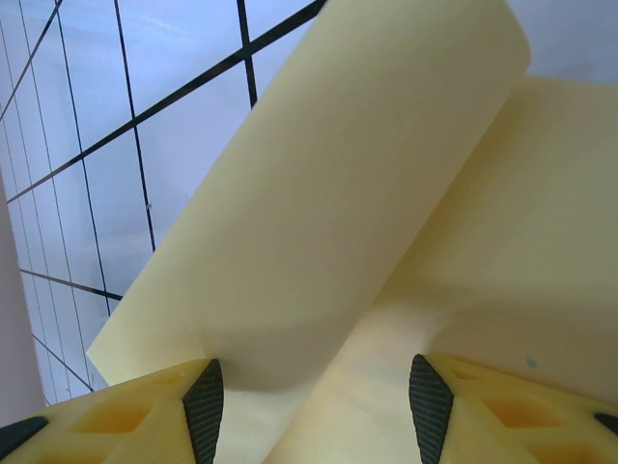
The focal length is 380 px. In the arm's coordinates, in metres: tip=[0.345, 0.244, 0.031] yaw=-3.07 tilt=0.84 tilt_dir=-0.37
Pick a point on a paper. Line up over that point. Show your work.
Paper: at (502, 250)
Going straight down, the gripper lands at: (330, 370)
Gap right in the image: about 0.034 m
Gap up in the image: about 0.033 m
Image right, in the arm's axes = (cos(yaw), sin(yaw)) = (cos(-3.07), sin(-3.07)) = (-0.997, -0.072)
Image up, in the arm's axes = (-sin(yaw), cos(yaw)) = (0.072, -0.997)
Move = gap right * image right + gap up * image up = 0.034 * (-0.997, -0.072) + 0.033 * (0.072, -0.997) = (-0.032, -0.035) m
New position = tip + move = (0.345, 0.244) + (-0.032, -0.035) = (0.313, 0.209) m
Length of the move = sqrt((-0.032)^2 + (-0.035)^2) = 0.047 m
Lined up before moving (within 0.02 m)? 0.047 >= 0.02, so no
